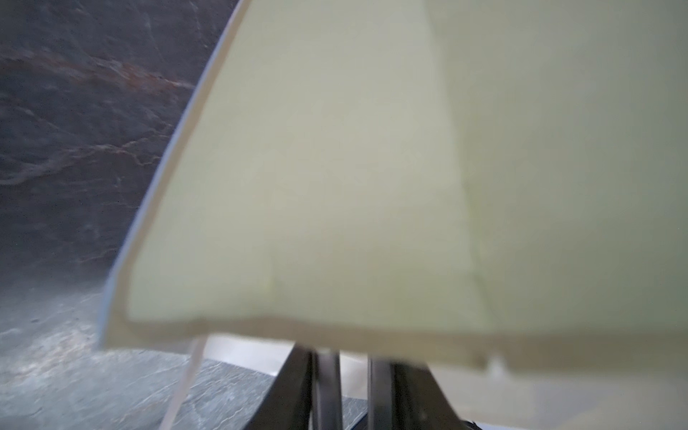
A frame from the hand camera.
Euclidean distance point column 60, row 184 to point column 288, row 341 (centimetres):
12.6
which nearer point column 73, row 283 or point column 288, row 341:
point column 73, row 283
farther from lens, point column 105, row 142 or point column 460, row 415:
point column 460, row 415
point column 60, row 184 depth from viewpoint (centimetres):
9.9
point column 460, row 415 / point column 73, row 283 distance (centimetres):
25.3
